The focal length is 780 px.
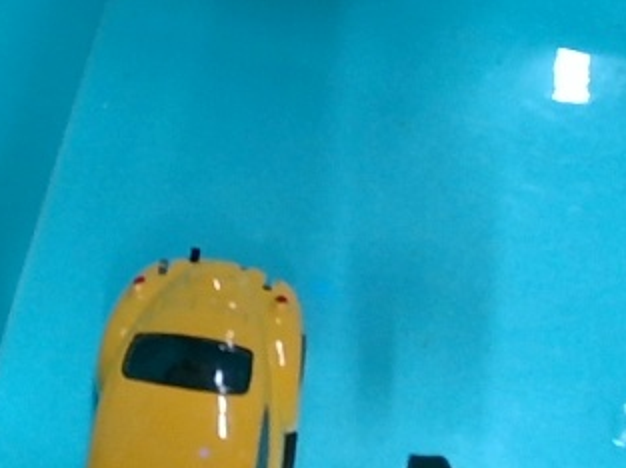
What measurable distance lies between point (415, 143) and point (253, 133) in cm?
4.0

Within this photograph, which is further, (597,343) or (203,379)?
(597,343)

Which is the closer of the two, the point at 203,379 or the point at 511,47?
the point at 203,379

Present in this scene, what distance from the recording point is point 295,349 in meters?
0.17

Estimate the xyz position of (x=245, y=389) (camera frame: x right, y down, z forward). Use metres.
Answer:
(-0.014, 0.032, 0.160)

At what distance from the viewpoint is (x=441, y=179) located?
7.51 inches

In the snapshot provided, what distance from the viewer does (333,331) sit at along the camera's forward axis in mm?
190

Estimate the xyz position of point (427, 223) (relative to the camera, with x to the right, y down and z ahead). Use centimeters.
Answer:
(2.7, -0.3, 19.0)

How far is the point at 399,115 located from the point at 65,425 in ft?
0.37

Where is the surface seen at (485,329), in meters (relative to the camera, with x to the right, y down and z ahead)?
(0.040, 0.022, 0.189)

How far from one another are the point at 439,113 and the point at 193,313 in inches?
3.06

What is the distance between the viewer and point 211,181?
192mm

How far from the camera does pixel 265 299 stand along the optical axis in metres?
0.17

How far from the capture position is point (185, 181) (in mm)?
192

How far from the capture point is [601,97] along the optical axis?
7.51 inches

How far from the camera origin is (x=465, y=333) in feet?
0.62

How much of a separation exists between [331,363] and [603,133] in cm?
8.5

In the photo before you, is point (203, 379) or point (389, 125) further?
point (389, 125)

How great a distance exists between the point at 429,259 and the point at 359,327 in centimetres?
2.3

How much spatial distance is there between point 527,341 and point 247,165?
0.258ft

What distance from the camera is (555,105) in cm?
19.1
